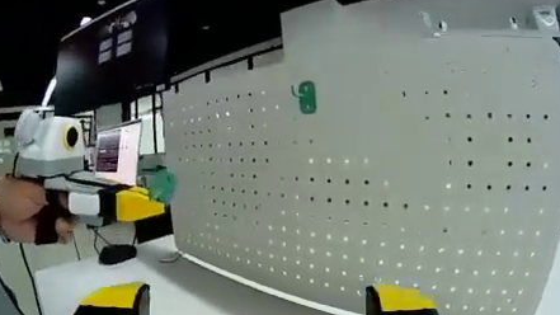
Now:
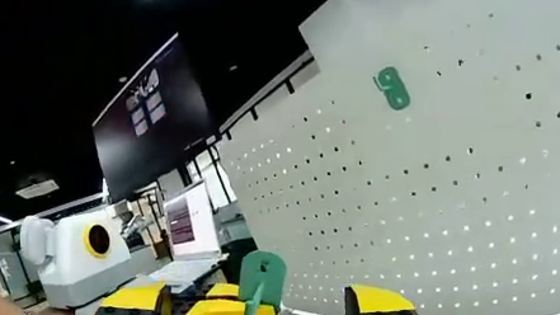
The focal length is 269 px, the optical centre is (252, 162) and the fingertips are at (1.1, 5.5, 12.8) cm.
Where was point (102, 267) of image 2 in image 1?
[68, 155]
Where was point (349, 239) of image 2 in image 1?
[252, 216]
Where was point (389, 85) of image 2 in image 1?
[303, 94]
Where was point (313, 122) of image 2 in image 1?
[254, 99]
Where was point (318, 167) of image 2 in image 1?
[241, 145]
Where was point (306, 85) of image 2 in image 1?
[265, 68]
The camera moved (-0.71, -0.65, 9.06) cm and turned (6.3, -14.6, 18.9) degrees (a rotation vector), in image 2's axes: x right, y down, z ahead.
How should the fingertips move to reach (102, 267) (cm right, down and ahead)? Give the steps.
In image 1: (68, 155)
Lens distortion: too large to triangulate
Depth by eye ≈ 15.2 cm
Right of the camera ≈ -10.2 cm
Down from the camera ≈ 7.2 cm
From the fingertips = (right, down, depth) - fingertips = (-10.2, 7.2, 15.2) - (1.1, 5.5, 12.8) = (-11.3, 1.7, 2.4) cm
Between the fingers? no
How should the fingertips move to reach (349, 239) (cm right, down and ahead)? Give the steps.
In image 1: (252, 216)
Lens distortion: too large to triangulate
Depth by eye ≈ 33.6 cm
Right of the camera ≈ 13.0 cm
Down from the camera ≈ 10.4 cm
From the fingertips = (right, down, depth) - fingertips = (13.0, 10.4, 33.6) - (1.1, 5.5, 12.8) = (11.9, 4.9, 20.8) cm
Between the fingers? no
